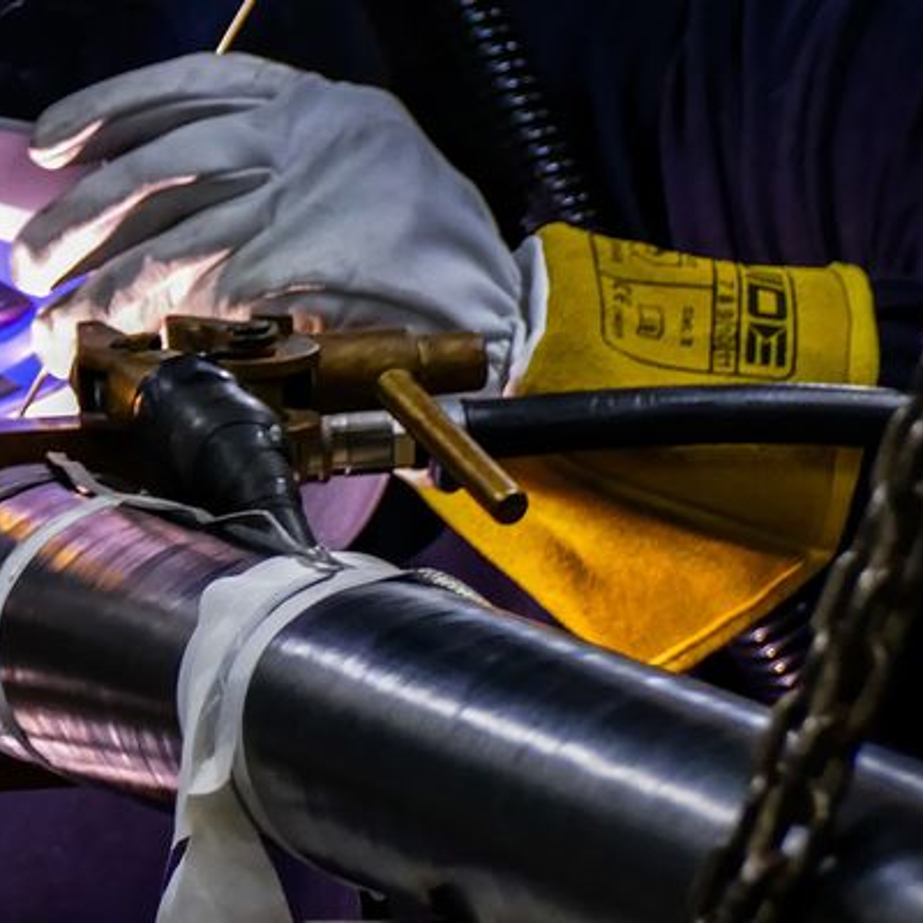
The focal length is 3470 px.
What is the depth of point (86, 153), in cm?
124.0
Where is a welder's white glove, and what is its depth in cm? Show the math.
Position in the image: (261, 213)
Edge pixels: (31, 153), (524, 273)
Size in the image = √((524 - 31)² + (273 - 153)²) = 507 px
True size ≈ 17.9 cm
Distance = focal length · true size / size in the image = 3470 · 17.9 / 507 = 122.5 cm
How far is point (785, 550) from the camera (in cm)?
119.6
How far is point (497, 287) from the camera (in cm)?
122.2
